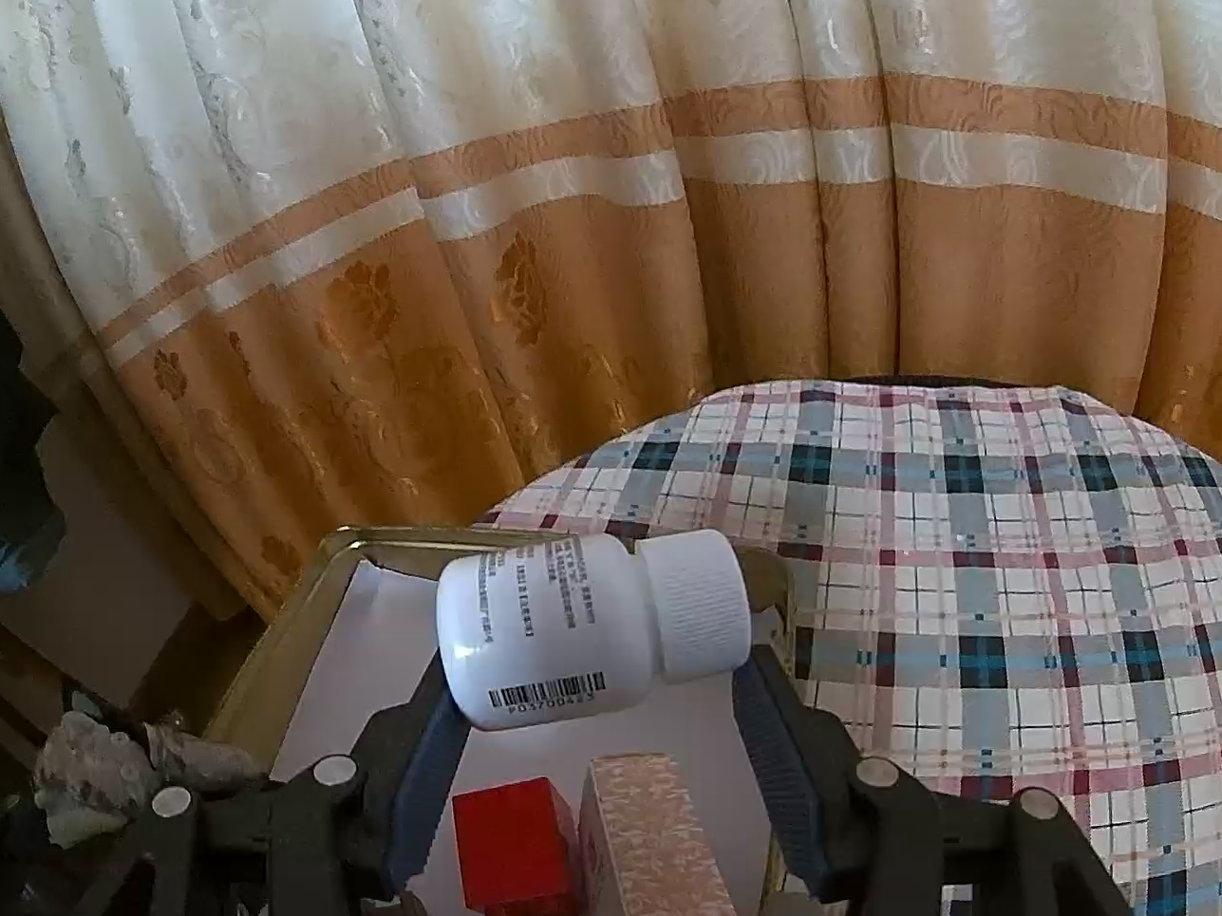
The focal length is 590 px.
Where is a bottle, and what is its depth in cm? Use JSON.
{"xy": [559, 629], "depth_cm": 9.8}
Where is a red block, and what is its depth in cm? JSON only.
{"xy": [517, 856], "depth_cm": 14.5}
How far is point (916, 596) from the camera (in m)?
0.220
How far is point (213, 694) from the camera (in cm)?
102.9
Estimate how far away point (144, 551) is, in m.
1.004
